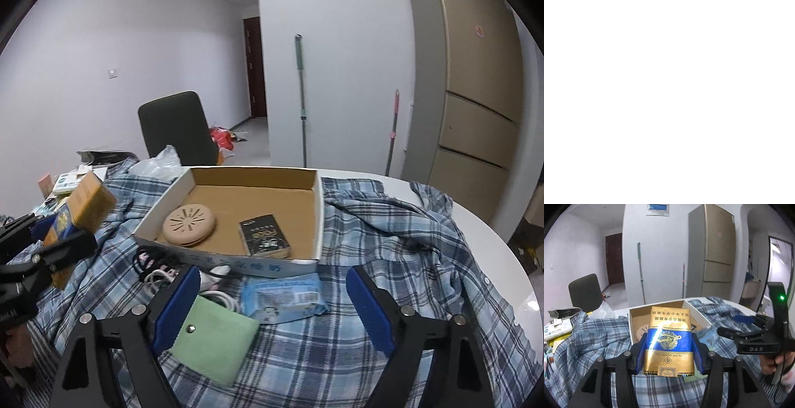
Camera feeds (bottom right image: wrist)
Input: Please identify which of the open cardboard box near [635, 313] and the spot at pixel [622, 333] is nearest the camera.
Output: the spot at pixel [622, 333]
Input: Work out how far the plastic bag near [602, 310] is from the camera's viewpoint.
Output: about 31.7 cm
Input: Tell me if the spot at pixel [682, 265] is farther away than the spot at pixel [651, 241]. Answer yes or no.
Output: yes
